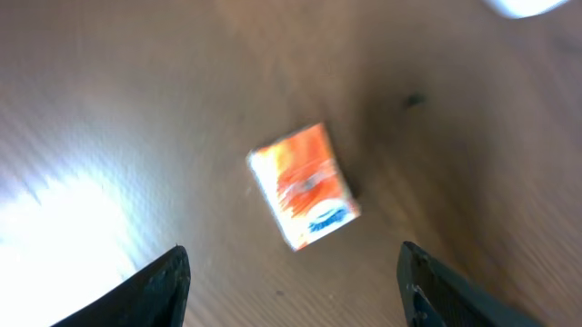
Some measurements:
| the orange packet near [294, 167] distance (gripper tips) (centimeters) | 10.9 |
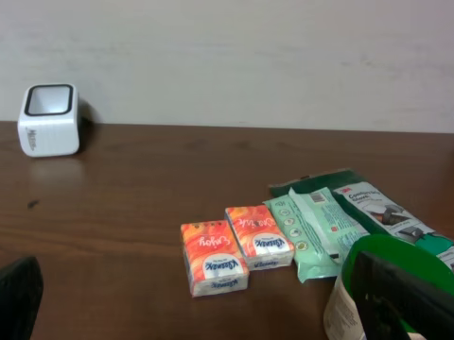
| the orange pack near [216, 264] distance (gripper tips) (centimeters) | 19.4 |
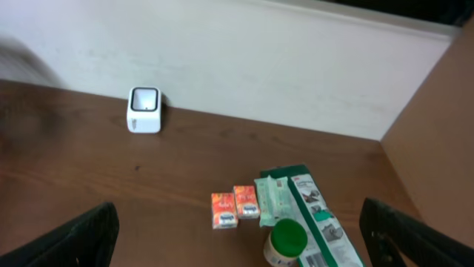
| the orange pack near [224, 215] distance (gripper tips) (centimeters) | 44.7 |
